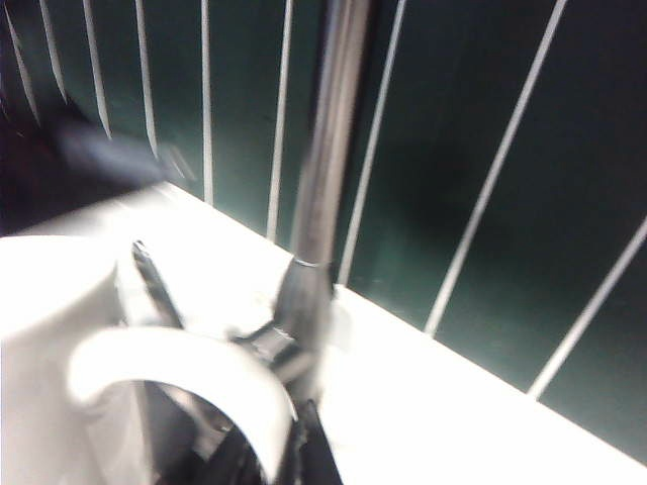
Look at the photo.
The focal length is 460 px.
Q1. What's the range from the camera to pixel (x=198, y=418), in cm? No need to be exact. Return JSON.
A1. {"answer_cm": 32}

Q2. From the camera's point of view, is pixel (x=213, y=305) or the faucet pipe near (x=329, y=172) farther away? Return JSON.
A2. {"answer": "pixel (x=213, y=305)"}

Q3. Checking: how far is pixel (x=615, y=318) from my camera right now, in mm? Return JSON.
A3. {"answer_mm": 253}

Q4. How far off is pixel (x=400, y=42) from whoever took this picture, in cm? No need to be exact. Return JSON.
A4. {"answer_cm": 27}

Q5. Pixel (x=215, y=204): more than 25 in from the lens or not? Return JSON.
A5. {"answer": false}

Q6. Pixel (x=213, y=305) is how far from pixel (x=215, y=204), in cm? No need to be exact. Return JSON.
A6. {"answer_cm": 10}

